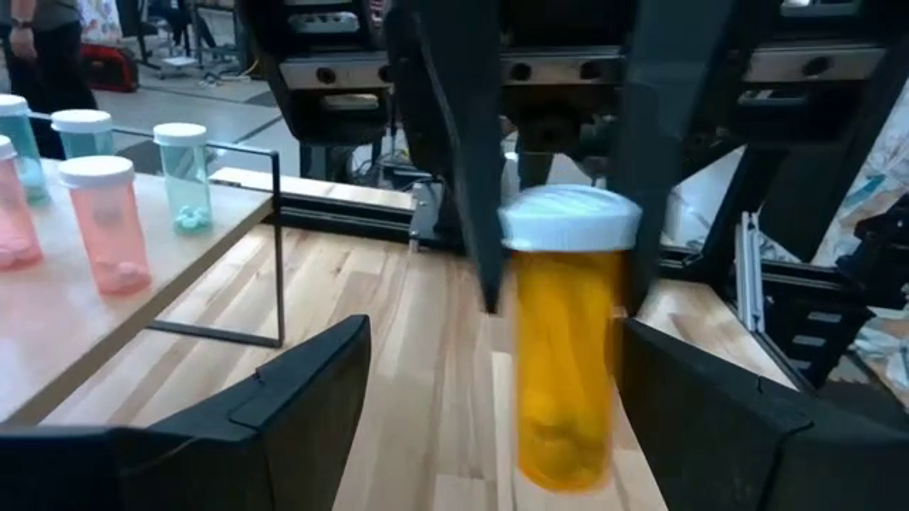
<question>Once the image is turned upside down by a half-turn rotation, is the pink bottle seen at (95, 176) on the right or left of the orange medicine bottle seen at (570, 222)?</question>
<answer>right</answer>
<question>Splitting the photo down the middle, which half would be safe to throw away if the pink bottle seen at (95, 176) is needed, right or left?</question>
<answer>right</answer>
